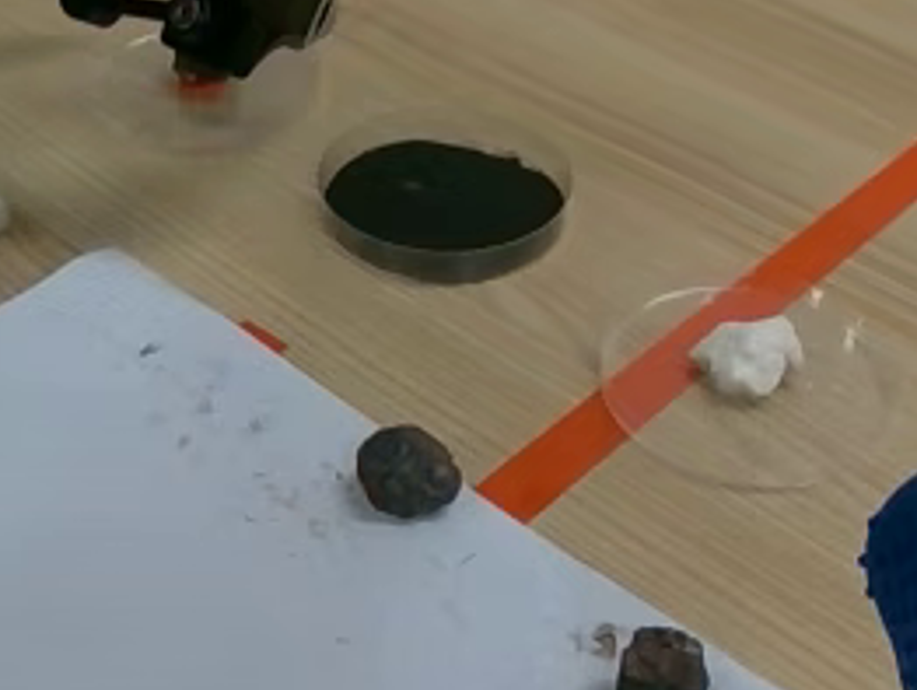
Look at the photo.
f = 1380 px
Input: If the petri dish @ [792, 439] and the dark rough mineral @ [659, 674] were moved into a crowded drawer, which would need the smaller clear patch, the petri dish @ [792, 439] or the dark rough mineral?
Output: the dark rough mineral
Input: For a close-range photo scan at the same distance, which of the petri dish @ [792, 439] or the dark rough mineral would take more shots to cover completely?
Output: the petri dish
